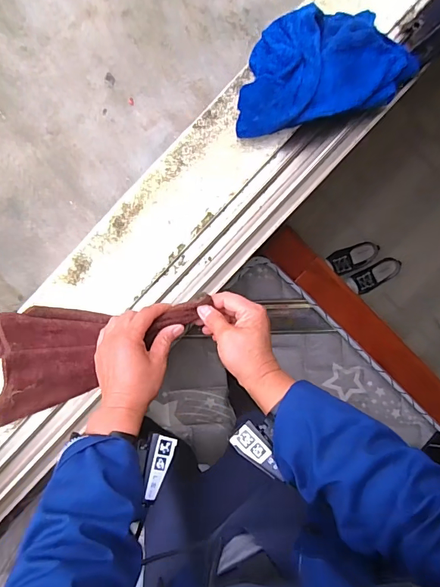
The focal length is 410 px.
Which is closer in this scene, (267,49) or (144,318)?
(144,318)

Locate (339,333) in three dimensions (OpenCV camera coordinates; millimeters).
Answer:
(325, 111, 1118)

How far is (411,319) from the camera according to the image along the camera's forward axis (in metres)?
1.645

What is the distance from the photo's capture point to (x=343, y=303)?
3.695 ft

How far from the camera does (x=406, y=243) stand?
5.303 feet

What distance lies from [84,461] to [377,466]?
0.254 metres

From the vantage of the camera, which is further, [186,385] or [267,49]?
[186,385]

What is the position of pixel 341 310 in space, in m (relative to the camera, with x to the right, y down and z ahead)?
(0.334, 0.049, 1.134)

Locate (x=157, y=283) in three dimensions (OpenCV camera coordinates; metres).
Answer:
(-0.082, -0.013, 0.535)

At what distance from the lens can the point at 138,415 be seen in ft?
1.315

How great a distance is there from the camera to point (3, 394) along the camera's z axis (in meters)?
0.511

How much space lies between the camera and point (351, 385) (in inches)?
44.41

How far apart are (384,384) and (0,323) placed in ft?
3.247

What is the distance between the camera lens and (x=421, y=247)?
1.621m

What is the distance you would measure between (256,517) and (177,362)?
64.7 centimetres

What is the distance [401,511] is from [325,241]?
1.502 meters

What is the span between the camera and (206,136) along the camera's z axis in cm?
54.3

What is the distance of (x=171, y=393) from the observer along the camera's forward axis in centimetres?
108.5

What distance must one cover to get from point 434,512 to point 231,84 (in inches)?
20.32

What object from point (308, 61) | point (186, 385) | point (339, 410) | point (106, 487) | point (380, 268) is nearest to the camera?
point (106, 487)

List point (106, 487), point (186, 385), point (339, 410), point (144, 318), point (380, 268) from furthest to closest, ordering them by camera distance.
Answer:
point (380, 268) > point (186, 385) > point (144, 318) > point (339, 410) > point (106, 487)

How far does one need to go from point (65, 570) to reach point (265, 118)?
50.2 cm
